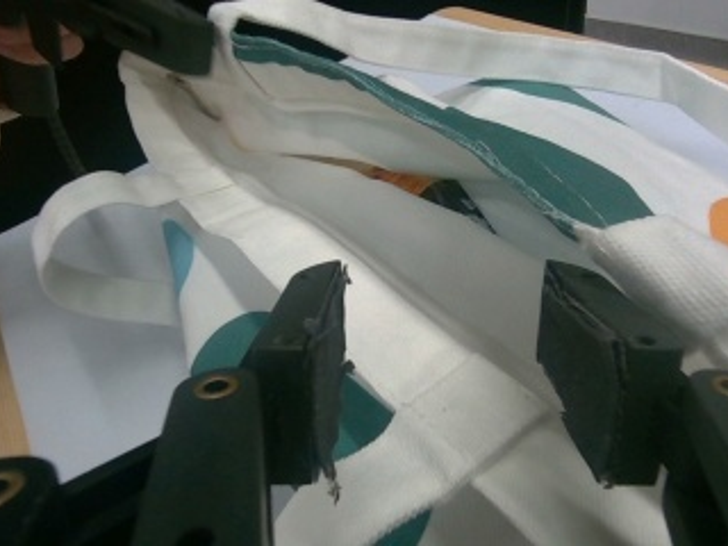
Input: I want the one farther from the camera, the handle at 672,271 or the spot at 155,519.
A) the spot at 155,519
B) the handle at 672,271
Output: B
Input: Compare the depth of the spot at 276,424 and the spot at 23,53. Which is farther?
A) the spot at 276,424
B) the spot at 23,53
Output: B
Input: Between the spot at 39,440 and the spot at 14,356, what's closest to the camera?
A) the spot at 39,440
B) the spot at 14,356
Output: A
